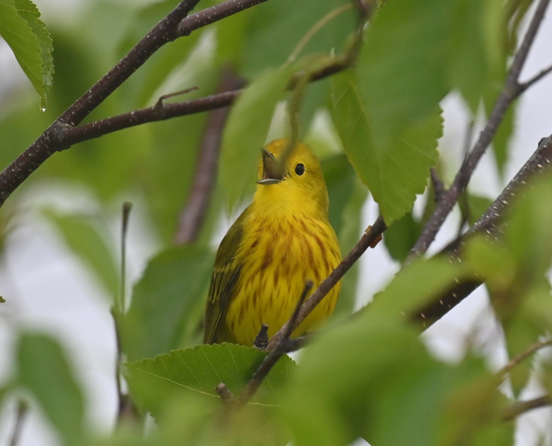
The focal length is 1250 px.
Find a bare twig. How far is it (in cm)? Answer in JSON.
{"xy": [119, 316], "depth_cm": 48.2}
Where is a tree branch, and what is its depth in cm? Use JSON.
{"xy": [206, 168], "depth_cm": 73.0}
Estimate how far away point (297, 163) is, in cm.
63.6
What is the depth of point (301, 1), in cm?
50.7
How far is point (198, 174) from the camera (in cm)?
72.6
